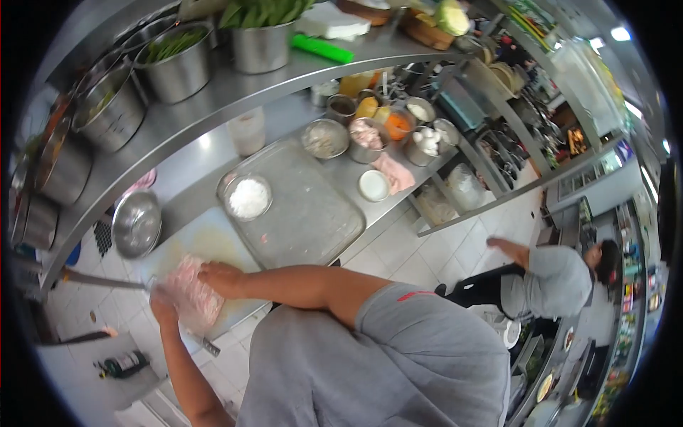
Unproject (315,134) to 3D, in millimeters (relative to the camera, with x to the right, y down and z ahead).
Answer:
(-102, -289, 793)

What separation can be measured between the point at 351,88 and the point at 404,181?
0.463 metres

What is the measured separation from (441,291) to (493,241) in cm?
86.9

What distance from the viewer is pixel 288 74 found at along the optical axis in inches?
12.37

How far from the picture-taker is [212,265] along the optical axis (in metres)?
0.498

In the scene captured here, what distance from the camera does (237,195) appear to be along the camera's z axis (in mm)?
641

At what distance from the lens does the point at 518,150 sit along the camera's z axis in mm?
1127

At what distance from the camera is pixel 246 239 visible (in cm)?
62.1

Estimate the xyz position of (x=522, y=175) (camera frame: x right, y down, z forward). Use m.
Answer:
(1.156, -0.224, 1.032)

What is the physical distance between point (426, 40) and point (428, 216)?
131.2 cm

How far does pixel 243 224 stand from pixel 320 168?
0.326 meters

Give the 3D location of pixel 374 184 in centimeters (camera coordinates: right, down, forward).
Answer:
(11.8, -9.4, 79.4)

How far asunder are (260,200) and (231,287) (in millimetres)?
299

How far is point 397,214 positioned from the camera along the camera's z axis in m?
1.747

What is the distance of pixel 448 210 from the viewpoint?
158.7cm

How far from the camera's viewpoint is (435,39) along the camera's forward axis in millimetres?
424

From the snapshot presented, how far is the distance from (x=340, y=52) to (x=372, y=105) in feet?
1.536

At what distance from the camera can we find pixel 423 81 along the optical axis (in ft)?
3.251
